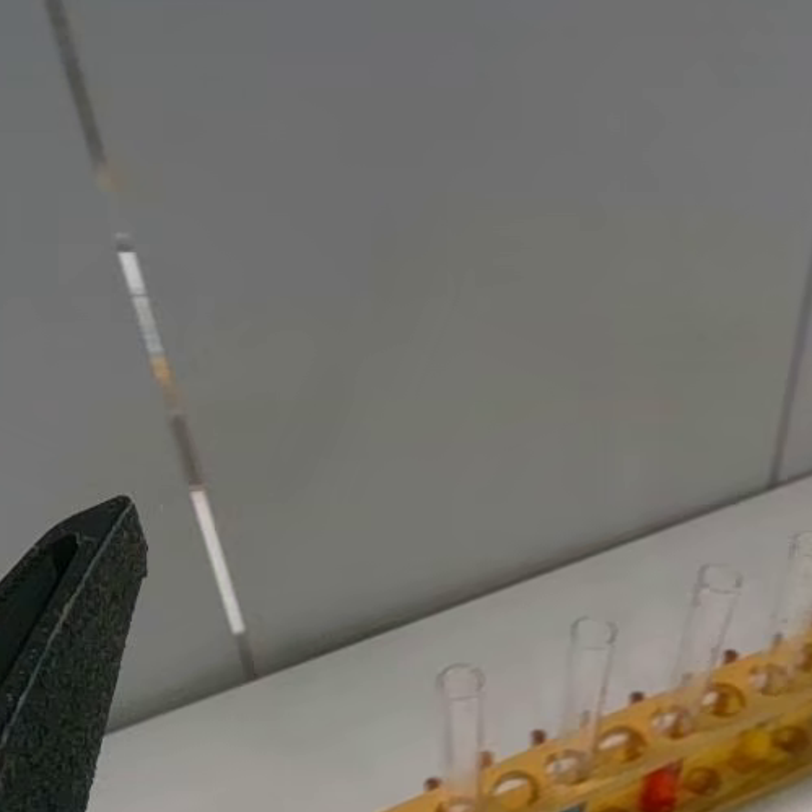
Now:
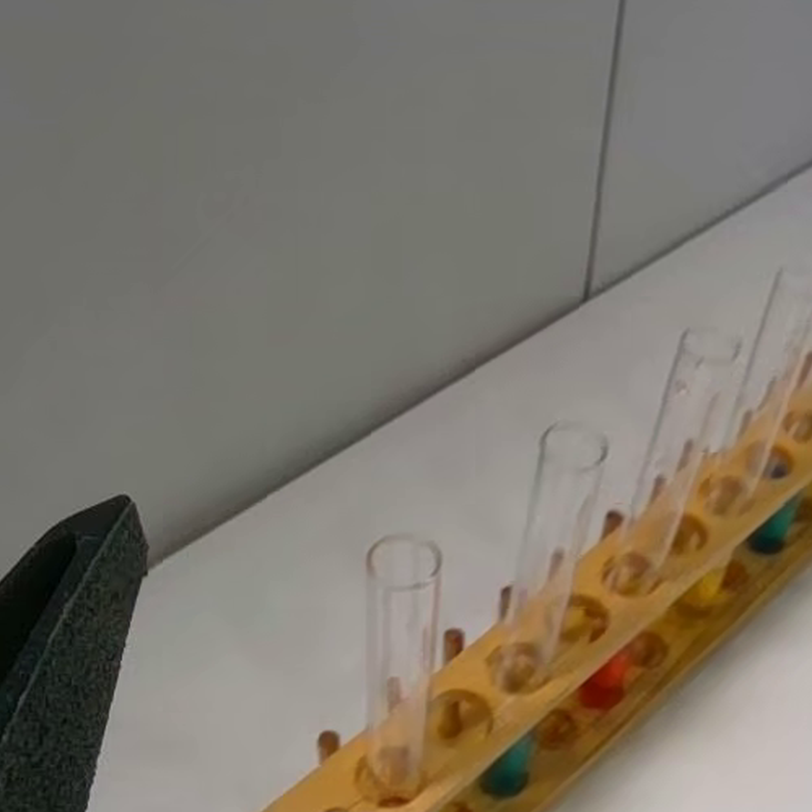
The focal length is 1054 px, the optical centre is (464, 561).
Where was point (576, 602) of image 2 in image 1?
[620, 731]
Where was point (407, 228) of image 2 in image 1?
[608, 420]
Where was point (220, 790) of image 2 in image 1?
[373, 800]
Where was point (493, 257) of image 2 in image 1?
[685, 444]
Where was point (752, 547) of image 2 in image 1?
out of view
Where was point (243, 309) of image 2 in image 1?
[469, 465]
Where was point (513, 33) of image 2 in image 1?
[712, 289]
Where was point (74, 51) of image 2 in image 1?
[372, 305]
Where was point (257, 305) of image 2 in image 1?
[480, 463]
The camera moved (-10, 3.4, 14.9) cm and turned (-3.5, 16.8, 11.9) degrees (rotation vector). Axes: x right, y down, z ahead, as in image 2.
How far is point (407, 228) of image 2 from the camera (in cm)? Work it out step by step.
In image 1: (608, 420)
Lens distortion: small
With the camera's turn undone = (608, 420) rotated by (3.5, -16.8, -11.9) degrees = (259, 358)
Disparity in x = 259 - 407 = -148 px
Pixels from centre = 259 - 464 = -205 px
Depth = (focal length * move right - pixels from centre * move ahead) / disparity = (1054 * (-10) - (-205) * 14.9) / (-148) = (-10540 - (-3054.5)) / (-148) = -7485.5 / (-148) = 50.6 cm
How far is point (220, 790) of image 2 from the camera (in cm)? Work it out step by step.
In image 1: (373, 800)
Lens distortion: small
With the camera's turn undone = (373, 800) rotated by (3.5, -16.8, -11.9) degrees = (99, 794)
Disparity in x = 99 - 220 = -121 px
Pixels from centre = 99 - 464 = -365 px
Depth = (focal length * move right - pixels from centre * move ahead) / disparity = (1054 * (-10) - (-365) * 14.9) / (-121) = (-10540 - (-5438.5)) / (-121) = -5101.5 / (-121) = 42.2 cm
